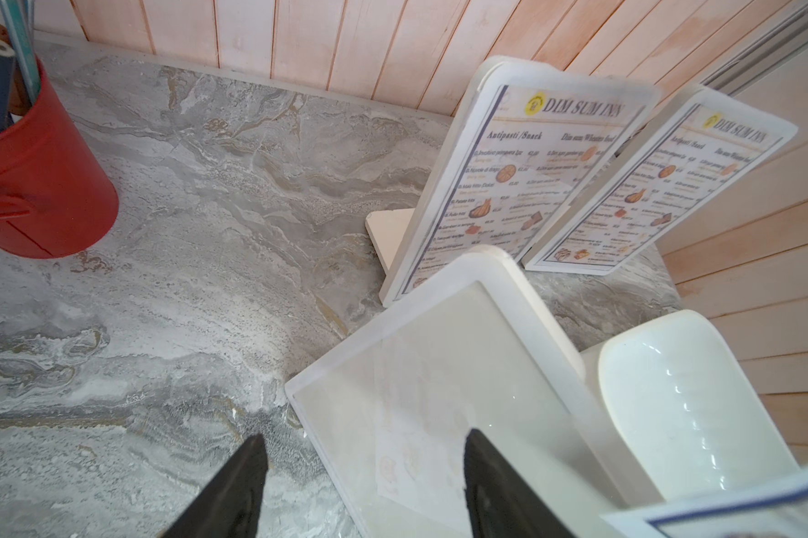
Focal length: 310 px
Compared with the jaws, the Special Menu holder @ 541,126 is off to the right.
In the camera picture, the jaws need to travel toward the red pencil cup by going up.
The arm's lateral step to align the jaws with the red pencil cup is 20.8 centimeters to the left.
The red pencil cup appears at a camera distance of 18.7 centimeters.
The forward distance from the fingertips along the tool axis to the Special Menu holder @ 541,126 is 15.8 centimeters.
